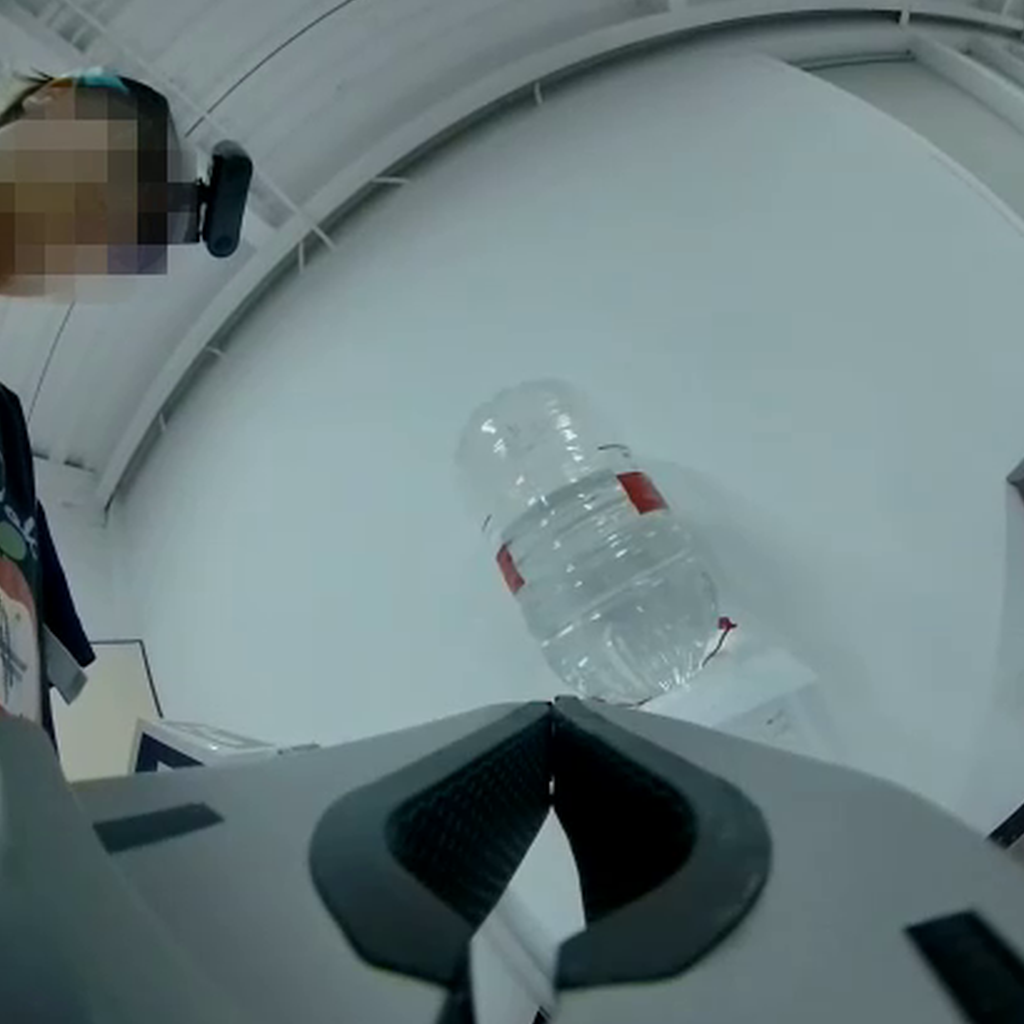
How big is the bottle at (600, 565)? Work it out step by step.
Actual size ~ 43.1 cm
Edge pixels: (505, 393), (669, 688)
Size in the image = sqrt((669 - 505)**2 + (688 - 393)**2) = 338 px
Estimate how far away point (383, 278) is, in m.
1.089
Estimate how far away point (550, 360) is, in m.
0.836
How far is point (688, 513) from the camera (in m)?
0.692
